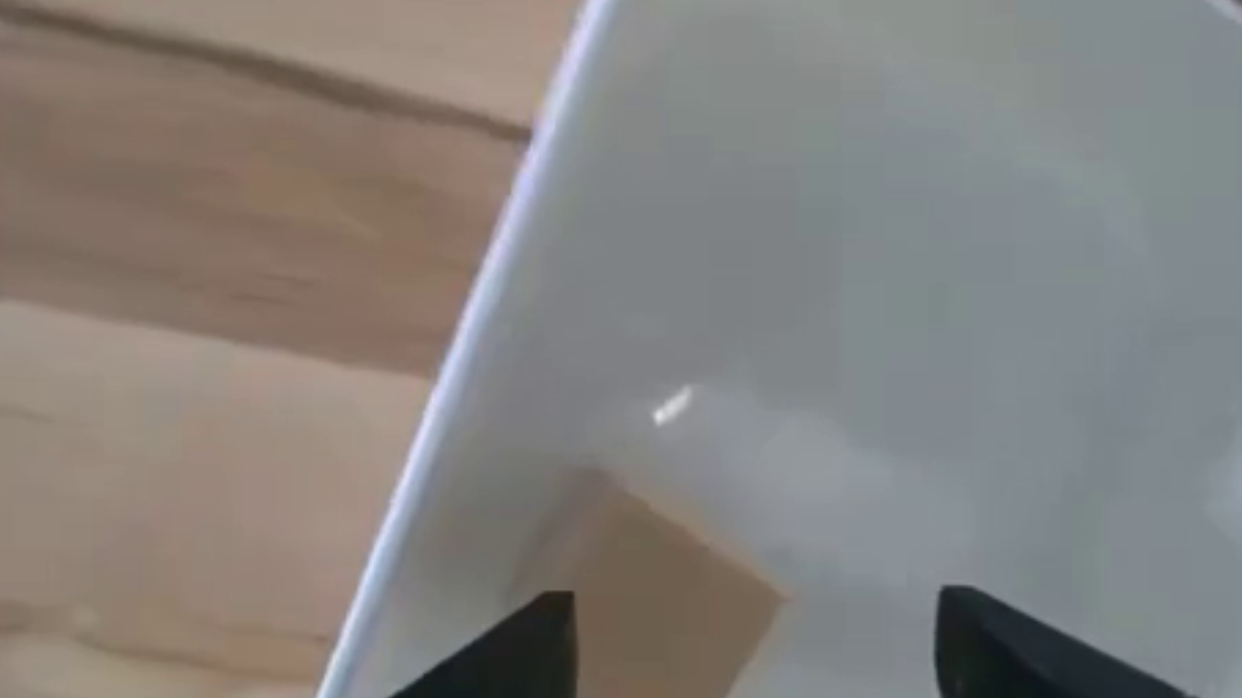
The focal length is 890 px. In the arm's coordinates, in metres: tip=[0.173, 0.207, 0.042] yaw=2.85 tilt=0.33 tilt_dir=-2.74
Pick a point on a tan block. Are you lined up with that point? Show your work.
Tan block: pixel (674, 605)
Where the gripper would land: (666, 533)
Error right in the picture ~ 0.001 m
Error up in the picture ~ -0.013 m
Picture right, in the arm's axes = (cos(yaw), sin(yaw)) = (cos(2.85), sin(2.85)) = (-0.958, 0.287)
Picture up, in the arm's axes = (-sin(yaw), cos(yaw)) = (-0.287, -0.958)
Move = error right * picture right + error up * picture up = 0.001 * (-0.958, 0.287) + (-0.013) * (-0.287, -0.958) = (0.003, 0.013) m
Target = tip + move = (0.173, 0.207) + (0.003, 0.013) = (0.176, 0.220) m
Distance to move = sqrt(0.003**2 + 0.013**2) = 0.013 m
Lined up (within 0.02 m)? 0.013 < 0.02, so yes
